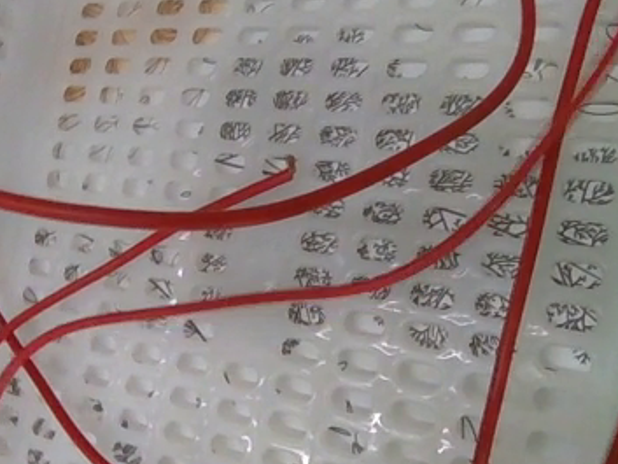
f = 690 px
### What depth does the camera see the point at (489, 72) at? Spell it out.
one hundred sixty-six millimetres

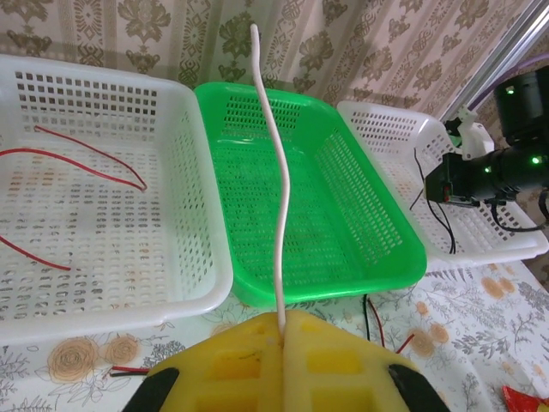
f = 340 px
### What depth does the camera see the point at (517, 382) at? Spell it out.
four hundred fifty-two millimetres

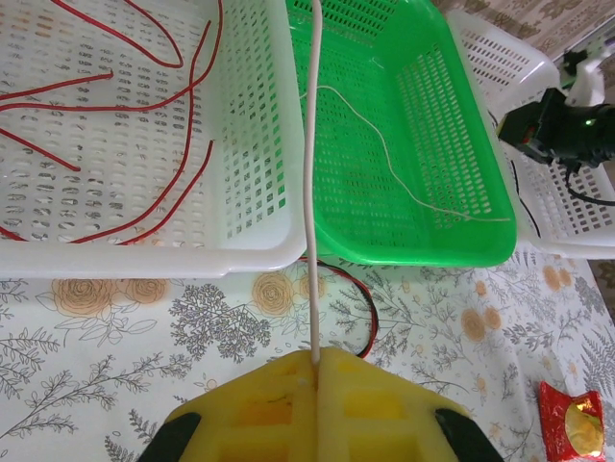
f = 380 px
### What depth does the camera see the point at (325, 173) at? Spell it out.
four hundred fifteen millimetres

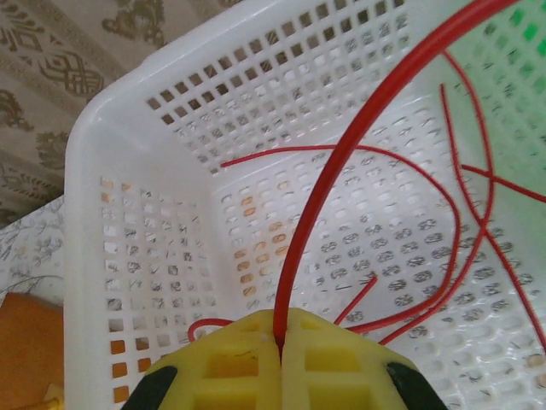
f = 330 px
### What depth does the camera see the point at (459, 175) at? Spell it out.
two hundred seven millimetres

